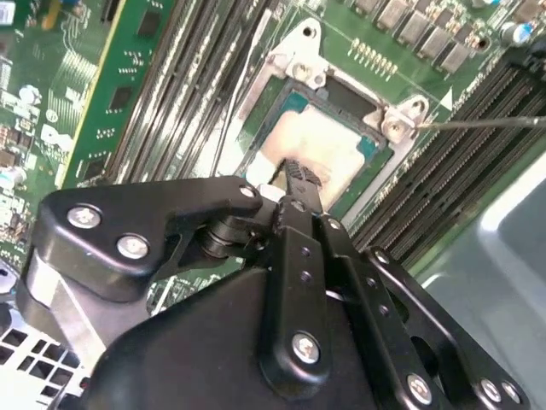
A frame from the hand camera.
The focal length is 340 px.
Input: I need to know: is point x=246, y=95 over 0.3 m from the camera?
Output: no
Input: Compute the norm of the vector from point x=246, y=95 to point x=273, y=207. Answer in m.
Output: ~0.052 m
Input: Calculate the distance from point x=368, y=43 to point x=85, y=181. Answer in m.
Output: ~0.131 m
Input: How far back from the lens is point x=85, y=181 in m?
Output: ~0.144 m
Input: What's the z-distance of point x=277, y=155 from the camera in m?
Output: ~0.150 m
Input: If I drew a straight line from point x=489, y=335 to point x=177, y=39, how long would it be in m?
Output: ~0.174 m
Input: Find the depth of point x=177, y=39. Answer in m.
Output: ~0.133 m
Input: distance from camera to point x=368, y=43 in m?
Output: ~0.134 m
